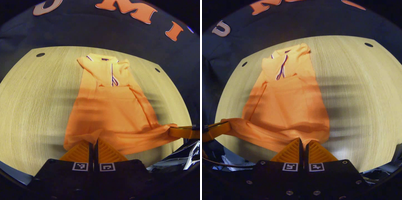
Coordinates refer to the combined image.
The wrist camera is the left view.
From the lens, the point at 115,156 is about 0.087 m away.
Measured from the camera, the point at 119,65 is 0.418 m away.
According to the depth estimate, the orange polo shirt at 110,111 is 0.264 m from the camera.
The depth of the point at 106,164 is 0.064 m.
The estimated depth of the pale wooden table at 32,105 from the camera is 0.220 m.
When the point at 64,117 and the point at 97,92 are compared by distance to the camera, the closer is the point at 64,117.
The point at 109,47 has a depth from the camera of 0.547 m.
